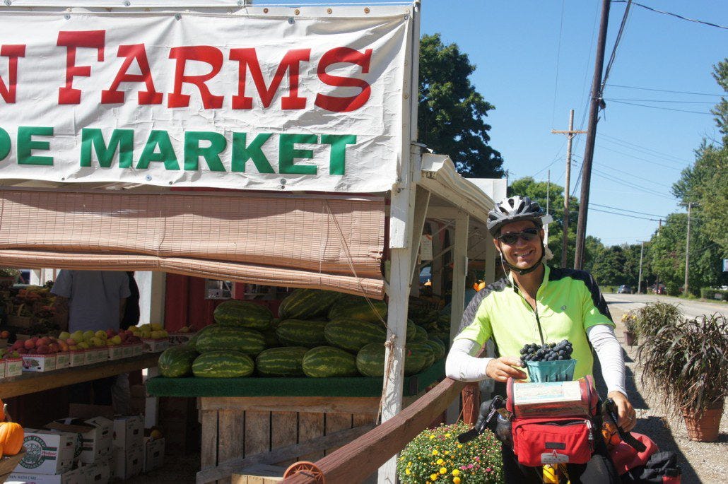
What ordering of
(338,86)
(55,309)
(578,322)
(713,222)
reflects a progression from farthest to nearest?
(713,222) → (55,309) → (338,86) → (578,322)

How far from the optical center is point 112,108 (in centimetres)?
514

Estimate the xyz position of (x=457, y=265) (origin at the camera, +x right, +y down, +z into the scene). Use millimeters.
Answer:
(1051, 262, 7566)

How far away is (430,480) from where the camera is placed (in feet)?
16.0

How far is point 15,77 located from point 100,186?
1.09 metres

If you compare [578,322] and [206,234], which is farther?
[206,234]

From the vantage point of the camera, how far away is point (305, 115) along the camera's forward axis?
5016mm

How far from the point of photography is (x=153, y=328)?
777 cm

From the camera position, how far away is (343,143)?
16.4ft

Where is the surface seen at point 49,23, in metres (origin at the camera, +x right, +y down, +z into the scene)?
(-2.45, -1.70, 5.25)

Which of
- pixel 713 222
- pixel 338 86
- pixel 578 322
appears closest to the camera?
pixel 578 322

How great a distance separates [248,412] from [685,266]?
81819 millimetres

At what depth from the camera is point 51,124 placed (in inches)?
204

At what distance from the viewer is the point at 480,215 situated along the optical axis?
312 inches

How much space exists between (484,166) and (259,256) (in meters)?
31.7

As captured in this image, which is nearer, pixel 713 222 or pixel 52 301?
pixel 52 301

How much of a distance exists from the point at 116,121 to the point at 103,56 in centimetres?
53

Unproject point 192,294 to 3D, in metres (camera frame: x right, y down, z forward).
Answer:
(-2.91, 0.89, 11.45)

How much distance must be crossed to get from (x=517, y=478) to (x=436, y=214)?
5.22 m

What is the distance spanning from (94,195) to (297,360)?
2.08m

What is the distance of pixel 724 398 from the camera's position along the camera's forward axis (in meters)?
8.08

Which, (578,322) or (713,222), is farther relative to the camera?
(713,222)

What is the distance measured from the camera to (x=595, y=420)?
243 centimetres
